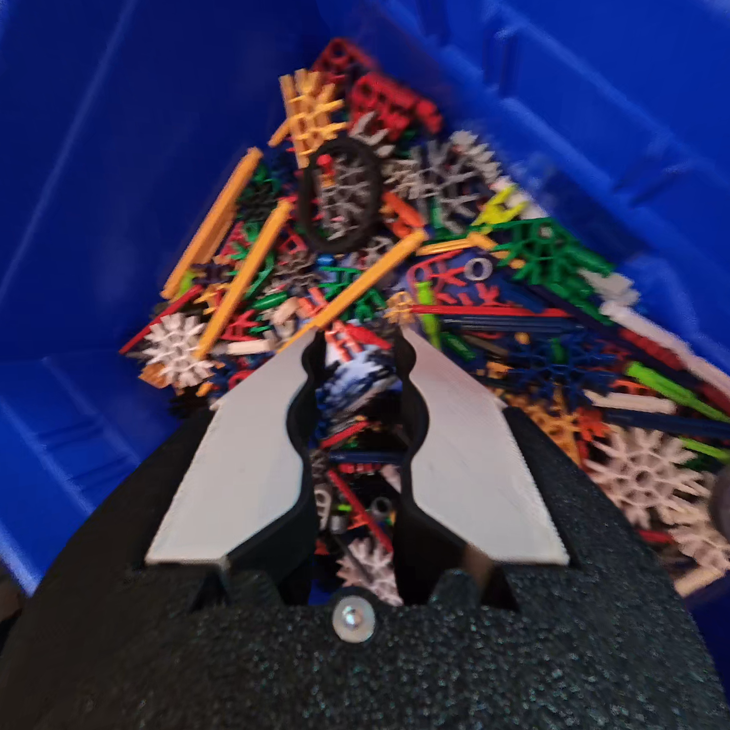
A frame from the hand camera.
1. depth of the point at (417, 490)
A. 1.5 cm
B. 7.3 cm
C. 0.7 cm
D. 3.3 cm
B.
2. Which one is farther, camera-wise: the point at (294, 411) or the point at (21, 535)?
A. the point at (294, 411)
B. the point at (21, 535)
B.
3. Is the camera closer to the point at (207, 8) than to the point at (75, 440)?
A. Yes
B. No
A.
4. How far does the camera sit from the point at (552, 526)?
A. 6.7 cm
B. 0.6 cm
C. 1.4 cm
D. 3.0 cm
A.
5. how far away is the point at (218, 10) from the camera in this shot
A. 24.6 cm
B. 12.8 cm
C. 6.7 cm
D. 47.4 cm
B.
6. How far is it from the point at (21, 535) over to the point at (417, 490)?
A. 8.5 cm
B. 23.6 cm
C. 14.2 cm
C.
